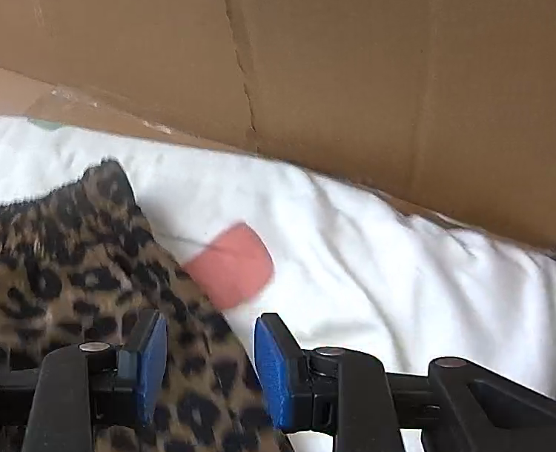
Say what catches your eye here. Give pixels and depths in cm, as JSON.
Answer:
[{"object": "white bedsheet", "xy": [374, 270], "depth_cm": 31.0}]

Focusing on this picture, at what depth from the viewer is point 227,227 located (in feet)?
1.125

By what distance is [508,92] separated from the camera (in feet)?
0.824

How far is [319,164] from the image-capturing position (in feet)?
1.237

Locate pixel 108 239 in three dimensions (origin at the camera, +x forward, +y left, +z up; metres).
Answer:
(0.296, 0.093, -0.008)

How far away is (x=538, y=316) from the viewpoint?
0.283m

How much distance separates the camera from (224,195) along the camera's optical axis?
1.176 ft

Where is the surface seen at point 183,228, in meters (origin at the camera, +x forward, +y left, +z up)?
(0.343, 0.059, -0.002)

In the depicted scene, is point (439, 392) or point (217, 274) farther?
point (217, 274)

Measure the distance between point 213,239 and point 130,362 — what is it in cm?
24.5

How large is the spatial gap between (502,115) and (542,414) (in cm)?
22.2

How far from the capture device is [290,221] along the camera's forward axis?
340mm

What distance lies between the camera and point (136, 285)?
274mm

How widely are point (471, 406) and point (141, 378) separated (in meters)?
0.054

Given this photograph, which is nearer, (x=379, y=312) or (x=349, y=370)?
(x=349, y=370)

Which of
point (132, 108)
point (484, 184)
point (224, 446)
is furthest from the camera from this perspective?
point (132, 108)

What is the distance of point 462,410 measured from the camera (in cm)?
7.4

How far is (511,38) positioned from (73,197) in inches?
9.96
